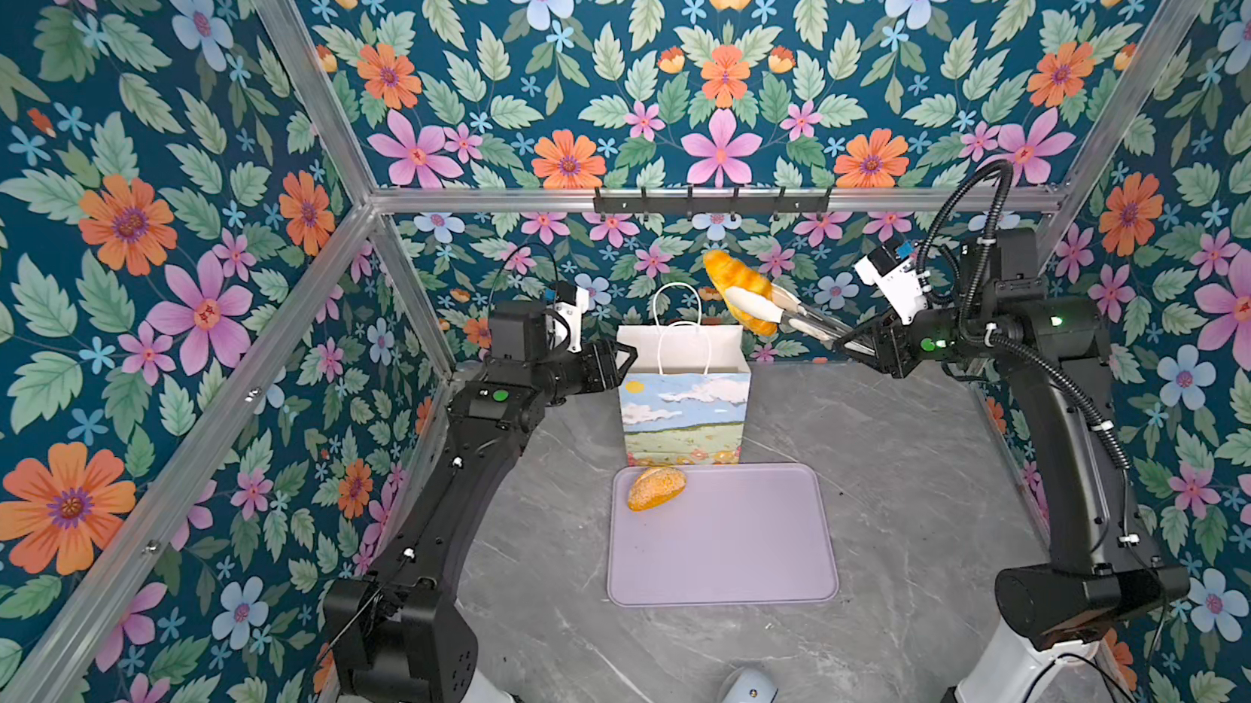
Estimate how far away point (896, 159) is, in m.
0.91
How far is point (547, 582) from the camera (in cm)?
93.3
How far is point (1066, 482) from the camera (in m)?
0.47
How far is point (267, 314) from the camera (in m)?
0.76
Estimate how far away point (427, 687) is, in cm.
45.1
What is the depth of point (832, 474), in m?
1.05
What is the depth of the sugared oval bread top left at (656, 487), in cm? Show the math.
True size ~ 11.2 cm
Edge pixels: (628, 501), (684, 473)
Apparent size = sqrt((684 - 628)**2 + (501 - 473)**2) = 63 px
Focal length ~ 550 px
Depth = focal length * true size / apparent size = 550 * 11.2 / 63 = 97.8 cm
